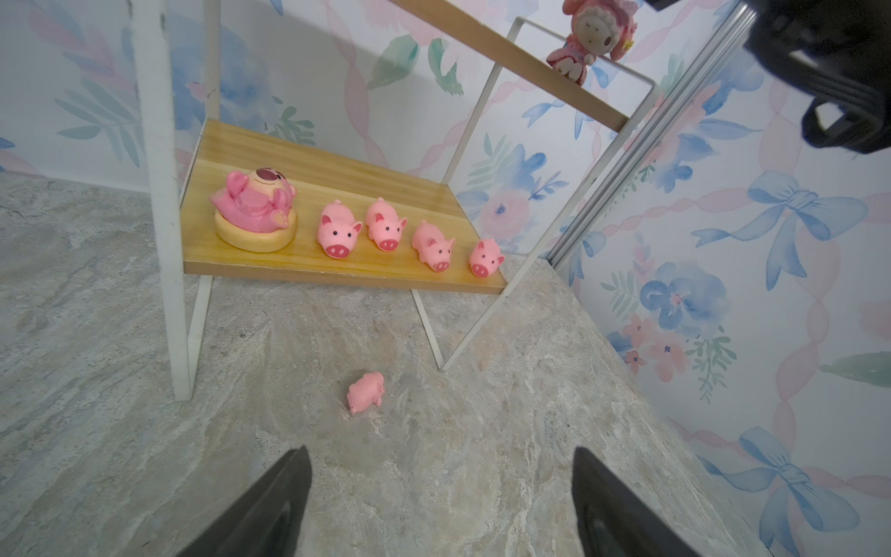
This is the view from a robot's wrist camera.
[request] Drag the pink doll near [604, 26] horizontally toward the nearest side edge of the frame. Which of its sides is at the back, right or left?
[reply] left
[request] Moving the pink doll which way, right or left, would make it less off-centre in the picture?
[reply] left
